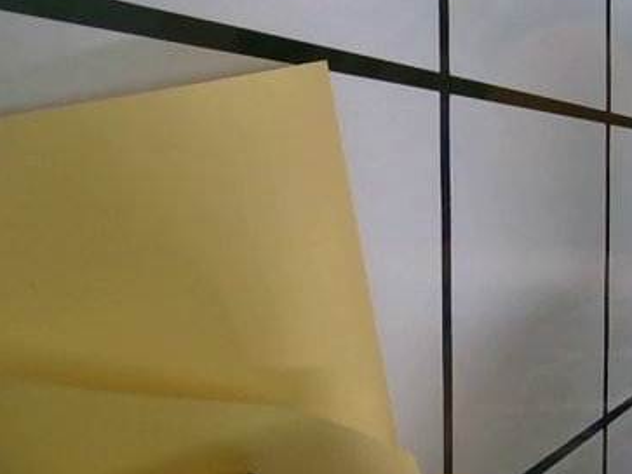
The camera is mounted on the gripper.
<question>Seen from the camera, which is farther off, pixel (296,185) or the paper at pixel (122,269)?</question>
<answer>Pixel (296,185)</answer>
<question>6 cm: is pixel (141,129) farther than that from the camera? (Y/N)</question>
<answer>Y</answer>
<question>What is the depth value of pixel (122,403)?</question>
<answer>Around 8.9 cm</answer>
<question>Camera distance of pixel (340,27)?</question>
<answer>Around 12.1 cm</answer>
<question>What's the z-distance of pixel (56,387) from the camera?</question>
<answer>Around 8.3 cm</answer>
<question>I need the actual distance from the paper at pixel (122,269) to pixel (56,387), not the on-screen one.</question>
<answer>Around 1.7 cm</answer>
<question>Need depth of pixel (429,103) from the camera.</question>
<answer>Around 14.3 cm</answer>
